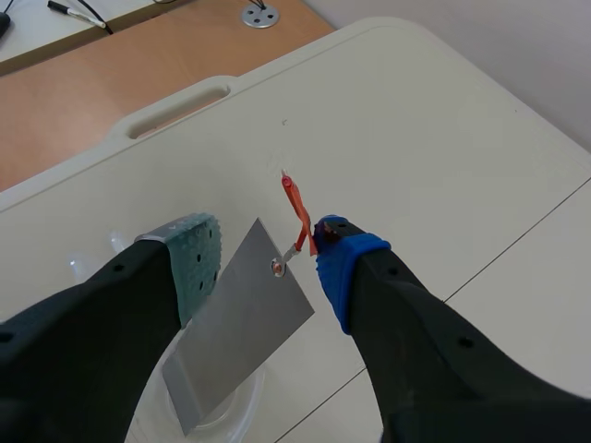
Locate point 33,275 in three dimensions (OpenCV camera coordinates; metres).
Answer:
(-0.193, 0.041, 0.258)

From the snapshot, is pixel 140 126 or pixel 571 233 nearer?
pixel 571 233

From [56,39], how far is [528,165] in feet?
2.654

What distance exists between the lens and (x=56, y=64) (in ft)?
2.164

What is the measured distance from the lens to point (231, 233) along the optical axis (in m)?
0.279

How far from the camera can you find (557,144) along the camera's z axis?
1.057 feet

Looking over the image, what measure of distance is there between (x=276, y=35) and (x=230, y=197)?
54.3cm

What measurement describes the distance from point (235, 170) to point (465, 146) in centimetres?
20.4

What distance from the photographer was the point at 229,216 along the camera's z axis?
28.5 centimetres

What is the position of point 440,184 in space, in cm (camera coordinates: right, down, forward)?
(11.7, -3.0, 30.2)

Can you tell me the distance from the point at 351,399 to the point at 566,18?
0.463 metres

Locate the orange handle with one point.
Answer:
(297, 210)

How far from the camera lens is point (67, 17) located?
2.302ft

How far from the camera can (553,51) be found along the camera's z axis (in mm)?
426

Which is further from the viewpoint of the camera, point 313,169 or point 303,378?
point 313,169

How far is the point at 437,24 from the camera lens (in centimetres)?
53.3

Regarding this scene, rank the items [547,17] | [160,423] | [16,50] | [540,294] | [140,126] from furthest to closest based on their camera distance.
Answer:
1. [16,50]
2. [547,17]
3. [140,126]
4. [540,294]
5. [160,423]

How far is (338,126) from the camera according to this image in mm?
327
